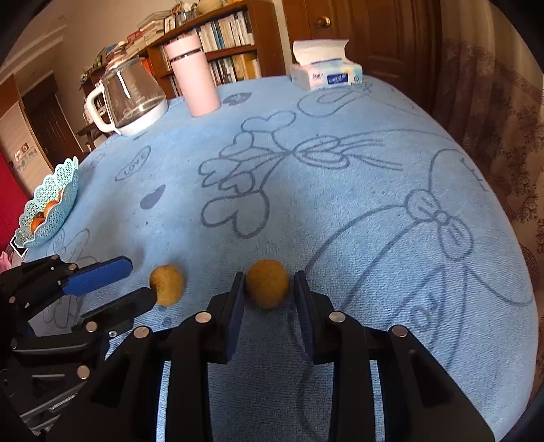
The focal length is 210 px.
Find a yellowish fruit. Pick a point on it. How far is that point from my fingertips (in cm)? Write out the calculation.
Where the fingertips would meet: pixel (271, 281), depth: about 12.9 cm
Yellowish fruit: pixel (267, 278), depth: about 10.8 cm
Ahead = object depth - fingertip depth = 10.8 - 12.9 = -2.1 cm
Right of the fingertips: about -0.2 cm
Down from the fingertips: about -0.8 cm
Total distance = sqrt(ahead^2 + right^2 + down^2) = sqrt((-2.1)^2 + (-0.2)^2 + (-0.8)^2) = 2.3 cm
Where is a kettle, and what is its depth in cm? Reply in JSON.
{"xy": [136, 102], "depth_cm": 34.3}
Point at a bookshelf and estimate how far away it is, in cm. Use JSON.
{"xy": [269, 55], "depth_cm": 80.2}
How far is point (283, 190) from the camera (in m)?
0.176
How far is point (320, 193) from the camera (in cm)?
16.7
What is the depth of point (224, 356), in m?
0.063
